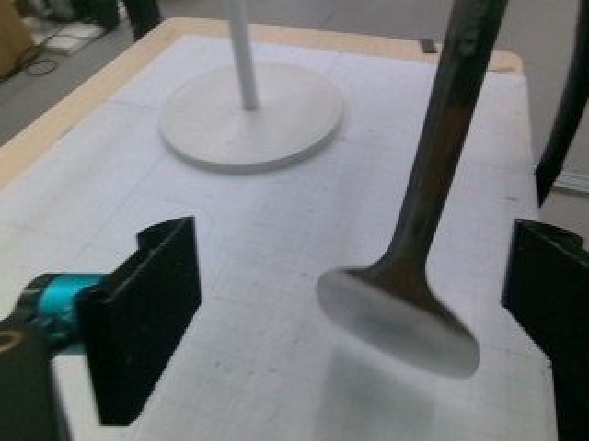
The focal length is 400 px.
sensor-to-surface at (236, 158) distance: 40.6 cm
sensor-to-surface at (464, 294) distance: 30.1 cm
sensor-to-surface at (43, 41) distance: 207.0 cm
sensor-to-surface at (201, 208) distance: 37.8 cm
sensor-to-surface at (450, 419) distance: 24.4 cm
